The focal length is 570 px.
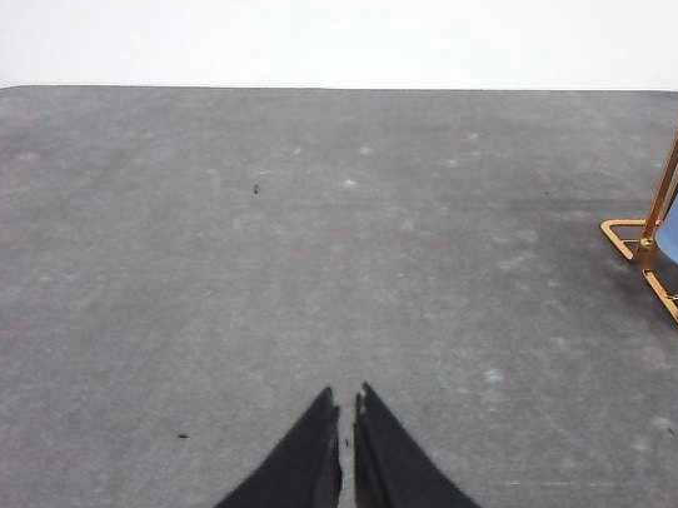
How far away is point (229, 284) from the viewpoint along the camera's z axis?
34.8 cm

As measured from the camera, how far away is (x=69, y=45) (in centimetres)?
66.9

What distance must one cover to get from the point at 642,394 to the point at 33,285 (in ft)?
1.123

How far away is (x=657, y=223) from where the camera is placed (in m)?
0.368

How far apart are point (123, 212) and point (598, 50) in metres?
0.564

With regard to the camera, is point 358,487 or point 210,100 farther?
point 210,100

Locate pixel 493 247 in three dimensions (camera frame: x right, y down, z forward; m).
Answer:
(0.106, -0.005, 0.388)

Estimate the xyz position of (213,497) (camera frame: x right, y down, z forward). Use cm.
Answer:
(-5.0, 9.7, 22.5)

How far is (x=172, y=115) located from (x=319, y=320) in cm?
37.7

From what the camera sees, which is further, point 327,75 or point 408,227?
point 327,75

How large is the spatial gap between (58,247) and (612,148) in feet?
1.573

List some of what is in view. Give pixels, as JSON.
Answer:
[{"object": "gold wire rack", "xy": [648, 234]}]

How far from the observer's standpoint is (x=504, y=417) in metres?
0.261

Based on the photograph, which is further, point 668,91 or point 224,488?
point 668,91

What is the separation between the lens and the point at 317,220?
1.370ft

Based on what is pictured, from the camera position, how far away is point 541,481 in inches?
9.13

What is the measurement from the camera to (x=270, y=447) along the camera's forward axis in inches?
9.68

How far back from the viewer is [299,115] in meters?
0.613
